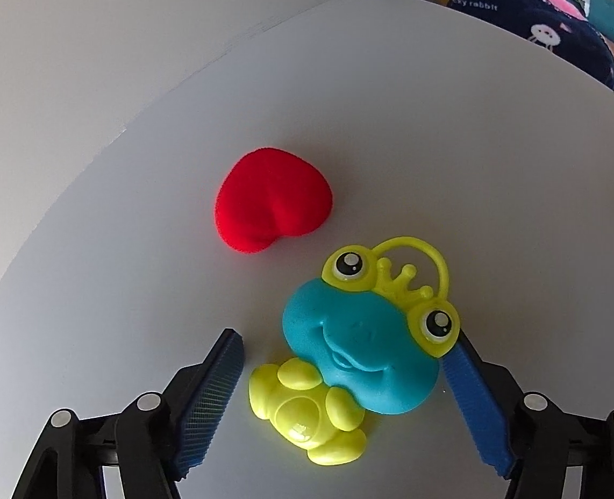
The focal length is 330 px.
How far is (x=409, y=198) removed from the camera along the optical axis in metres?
0.149

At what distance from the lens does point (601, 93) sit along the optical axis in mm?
193

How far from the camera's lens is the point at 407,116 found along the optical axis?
17.6 cm

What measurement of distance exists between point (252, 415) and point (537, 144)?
0.213 m

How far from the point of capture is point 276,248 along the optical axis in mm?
143

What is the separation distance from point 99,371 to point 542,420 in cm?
16.7

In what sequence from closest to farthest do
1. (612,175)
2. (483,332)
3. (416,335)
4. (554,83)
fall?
(416,335) < (483,332) < (612,175) < (554,83)

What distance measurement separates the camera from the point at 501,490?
8.6 centimetres

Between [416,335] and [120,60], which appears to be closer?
[416,335]

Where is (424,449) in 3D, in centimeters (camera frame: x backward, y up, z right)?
(-9.9, -7.3, 4.1)

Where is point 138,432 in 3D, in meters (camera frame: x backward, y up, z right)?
(-0.065, -0.044, -0.043)

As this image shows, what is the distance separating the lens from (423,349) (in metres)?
0.095

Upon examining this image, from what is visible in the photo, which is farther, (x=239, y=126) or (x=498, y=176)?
(x=239, y=126)

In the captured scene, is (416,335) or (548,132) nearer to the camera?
(416,335)

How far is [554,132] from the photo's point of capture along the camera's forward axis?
0.167 meters

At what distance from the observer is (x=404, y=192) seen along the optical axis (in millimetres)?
151

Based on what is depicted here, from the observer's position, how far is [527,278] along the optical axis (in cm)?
12.5

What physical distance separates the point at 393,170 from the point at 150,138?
0.150 metres

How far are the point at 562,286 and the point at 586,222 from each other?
5.0 centimetres

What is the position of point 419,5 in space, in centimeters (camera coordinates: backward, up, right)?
(-26.4, 25.8, 10.8)

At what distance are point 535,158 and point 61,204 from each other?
0.296m

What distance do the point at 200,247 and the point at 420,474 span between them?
0.131 meters

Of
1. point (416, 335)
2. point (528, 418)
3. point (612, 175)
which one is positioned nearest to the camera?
point (528, 418)
